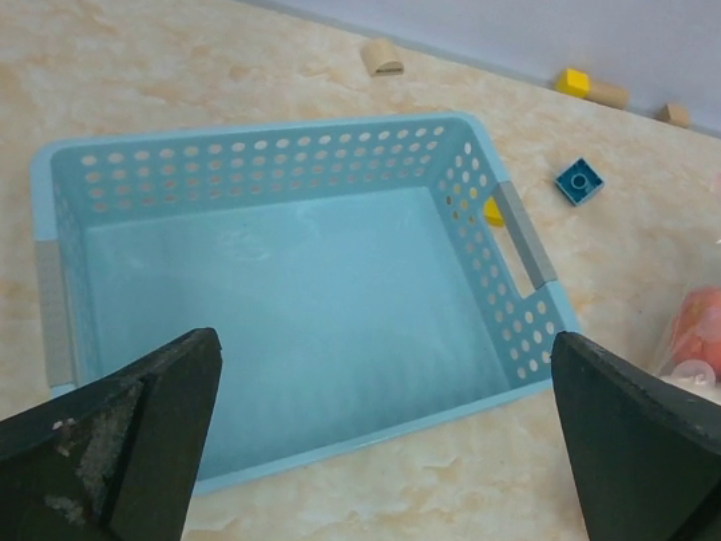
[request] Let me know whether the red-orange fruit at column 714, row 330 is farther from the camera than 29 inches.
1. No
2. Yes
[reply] 1.
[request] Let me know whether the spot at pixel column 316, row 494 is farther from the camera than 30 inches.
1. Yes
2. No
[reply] 2.
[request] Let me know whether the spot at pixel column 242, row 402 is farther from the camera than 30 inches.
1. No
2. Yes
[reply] 1.
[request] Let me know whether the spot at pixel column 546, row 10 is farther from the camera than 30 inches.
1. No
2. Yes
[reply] 1.
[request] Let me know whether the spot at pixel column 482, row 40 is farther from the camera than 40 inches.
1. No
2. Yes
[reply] 1.
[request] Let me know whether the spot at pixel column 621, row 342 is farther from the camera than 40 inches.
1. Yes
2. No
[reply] 2.
